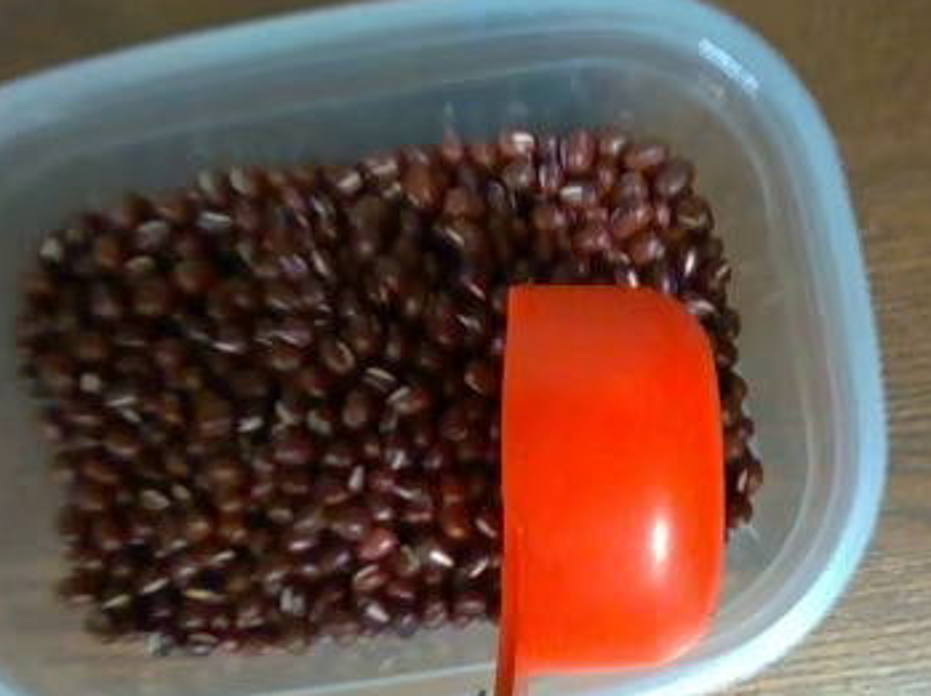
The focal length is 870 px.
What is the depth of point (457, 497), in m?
0.156
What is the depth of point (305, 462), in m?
0.158
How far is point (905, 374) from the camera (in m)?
0.206
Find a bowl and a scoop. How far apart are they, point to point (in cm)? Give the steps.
Bowl: at (548, 54), depth ≈ 14.1 cm
Scoop: at (614, 438), depth ≈ 10.5 cm
Difference in the image plane ≈ 6.4 cm
Depth difference = 14.1 - 10.5 = 3.6 cm
Total distance = sqrt(difference in the image plane^2 + depth difference^2) = sqrt(6.4^2 + 3.6^2) = 7.3 cm
